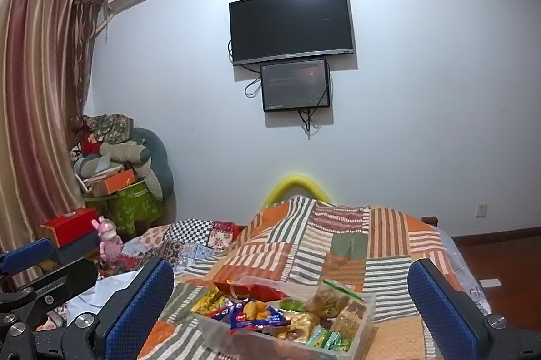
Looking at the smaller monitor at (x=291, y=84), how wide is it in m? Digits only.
0.39
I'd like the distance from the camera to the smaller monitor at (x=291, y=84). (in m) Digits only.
1.54
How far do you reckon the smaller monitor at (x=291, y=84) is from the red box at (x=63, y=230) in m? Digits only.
1.39
